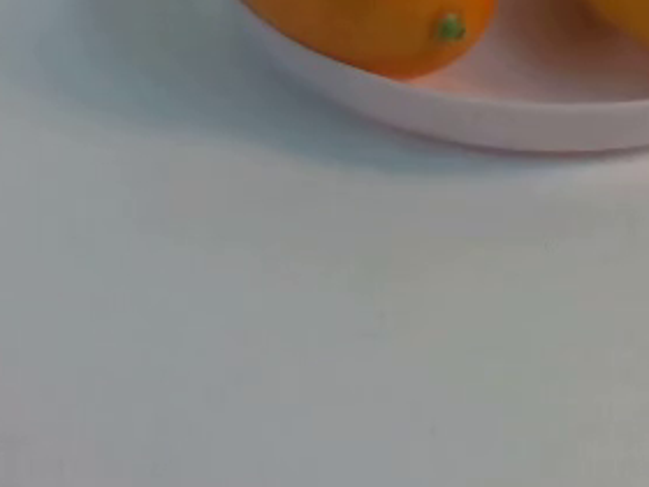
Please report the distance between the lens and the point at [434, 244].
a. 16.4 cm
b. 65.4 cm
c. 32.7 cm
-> c
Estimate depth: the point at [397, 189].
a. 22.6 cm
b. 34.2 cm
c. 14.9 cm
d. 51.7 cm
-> b
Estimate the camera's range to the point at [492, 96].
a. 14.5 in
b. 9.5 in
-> a
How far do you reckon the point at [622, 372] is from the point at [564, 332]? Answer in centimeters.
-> 1.6 cm.
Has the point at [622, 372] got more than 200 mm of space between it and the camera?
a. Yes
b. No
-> a
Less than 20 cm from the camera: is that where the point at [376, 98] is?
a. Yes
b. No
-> b
